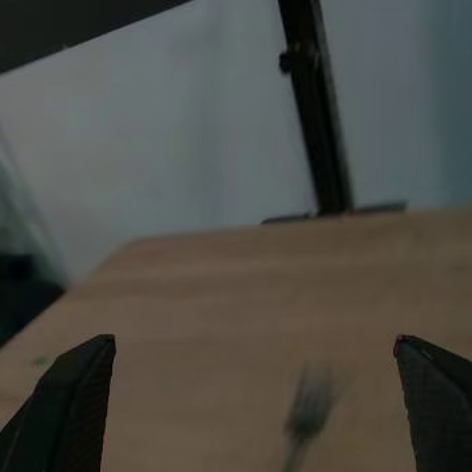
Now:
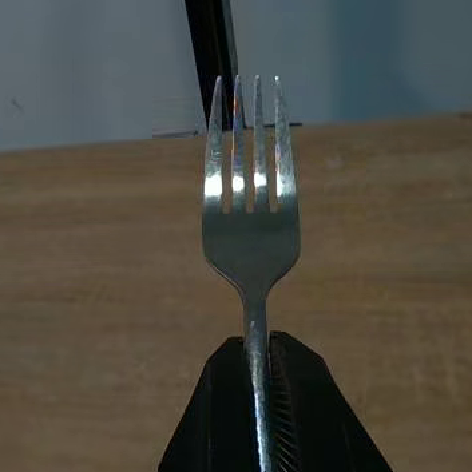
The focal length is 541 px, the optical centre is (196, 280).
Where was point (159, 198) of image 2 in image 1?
[263, 272]
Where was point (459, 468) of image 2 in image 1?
hidden
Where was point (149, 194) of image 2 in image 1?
[255, 269]
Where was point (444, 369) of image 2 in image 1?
hidden
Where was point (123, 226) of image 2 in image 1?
[234, 293]
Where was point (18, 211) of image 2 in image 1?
[156, 282]
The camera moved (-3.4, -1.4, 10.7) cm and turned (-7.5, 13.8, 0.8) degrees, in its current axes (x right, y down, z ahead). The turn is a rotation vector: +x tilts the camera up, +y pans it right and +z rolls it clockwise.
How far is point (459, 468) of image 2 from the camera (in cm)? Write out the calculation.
Same point in image 1: hidden, so can't triangulate
Depth by eye: about 18.4 cm
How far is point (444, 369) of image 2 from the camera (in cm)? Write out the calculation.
Same point in image 1: hidden, so can't triangulate
Depth by eye: about 22.0 cm
